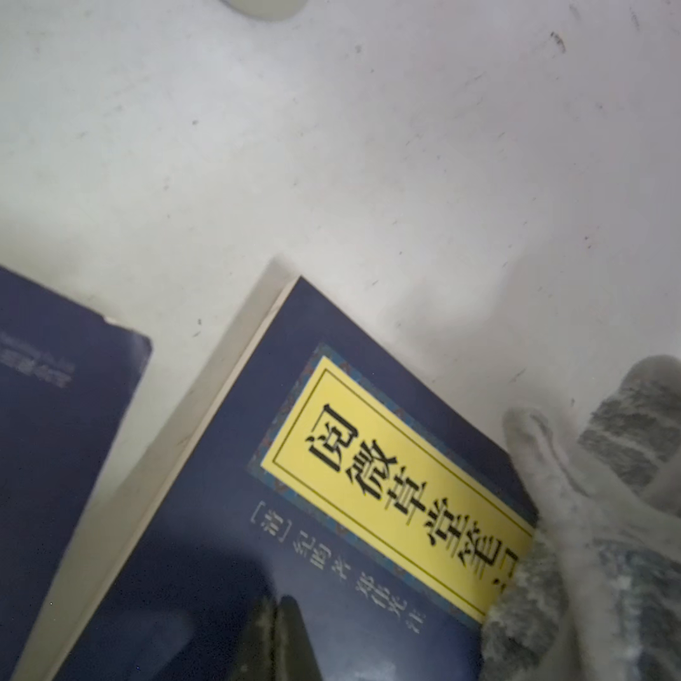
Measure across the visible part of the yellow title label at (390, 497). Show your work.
Physical size ~ 3.1 cm
Endpoints: (361, 540), (429, 443)
Size in the image = sqrt((429 - 361)**2 + (540 - 443)**2) = 118 px
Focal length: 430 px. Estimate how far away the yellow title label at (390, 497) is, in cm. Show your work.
Distance from the camera = focal length * physical size / size in the image = 430 * 3.1 / 118 = 11.3 cm
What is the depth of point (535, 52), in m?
0.146
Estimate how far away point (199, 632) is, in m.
0.095
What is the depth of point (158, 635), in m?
0.092
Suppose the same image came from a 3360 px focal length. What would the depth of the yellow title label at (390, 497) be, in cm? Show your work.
Distance from the camera = focal length * physical size / size in the image = 3360 * 3.1 / 118 = 88.3 cm
